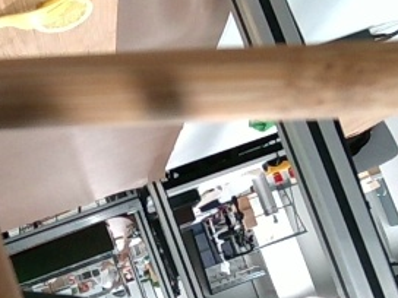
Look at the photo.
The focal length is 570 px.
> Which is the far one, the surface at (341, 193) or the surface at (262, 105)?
Seen from the camera, of the surface at (341, 193) and the surface at (262, 105) the further one is the surface at (341, 193).
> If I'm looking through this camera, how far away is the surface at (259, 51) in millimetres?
The depth of the surface at (259, 51) is 75 mm.
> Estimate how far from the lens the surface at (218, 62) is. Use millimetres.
Relative to the camera, the surface at (218, 62) sits at a depth of 74 mm.
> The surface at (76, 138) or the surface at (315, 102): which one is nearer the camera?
In this photo, of the surface at (76, 138) and the surface at (315, 102), the one closer to the camera is the surface at (315, 102).
